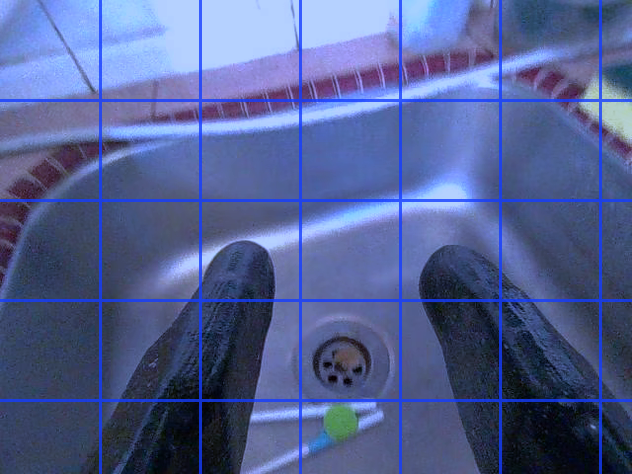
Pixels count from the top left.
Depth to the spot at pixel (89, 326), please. Roughly 303mm.
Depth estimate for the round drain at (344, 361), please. It's roughly 345mm from the lens.
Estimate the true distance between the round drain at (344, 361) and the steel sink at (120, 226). approx 219mm
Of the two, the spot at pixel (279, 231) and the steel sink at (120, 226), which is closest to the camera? Pretty sure it's the steel sink at (120, 226).
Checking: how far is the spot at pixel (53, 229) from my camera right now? Estimated at 278mm.
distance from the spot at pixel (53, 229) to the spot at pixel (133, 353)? I get 126mm.
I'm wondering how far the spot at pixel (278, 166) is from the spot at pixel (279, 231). Approximately 81mm.
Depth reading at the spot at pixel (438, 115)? 333mm from the camera.
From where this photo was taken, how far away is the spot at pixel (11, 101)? Depth: 337mm.
